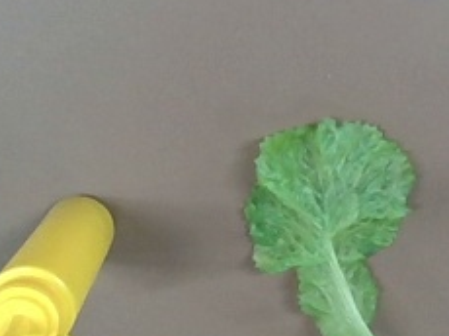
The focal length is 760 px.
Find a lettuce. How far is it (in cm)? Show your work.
Pixel: (326, 208)
Edges: (309, 317), (342, 122)
Apparent size = sqrt((342 - 309)**2 + (317 - 122)**2) = 198 px
Physical size ~ 14.0 cm
Depth = focal length * physical size / apparent size = 760 * 14.0 / 198 = 53.7 cm
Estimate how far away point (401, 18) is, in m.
0.506
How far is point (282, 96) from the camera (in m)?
0.513
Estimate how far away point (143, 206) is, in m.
0.525
